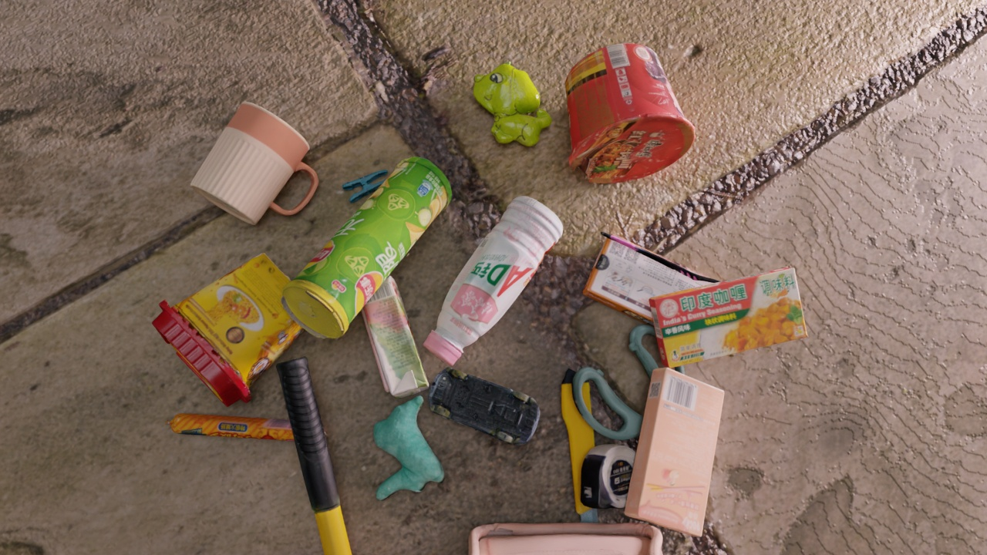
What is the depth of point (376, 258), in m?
0.691
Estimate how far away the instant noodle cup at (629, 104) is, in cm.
79.2
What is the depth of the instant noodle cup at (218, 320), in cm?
71.8
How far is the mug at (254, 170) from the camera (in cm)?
77.3
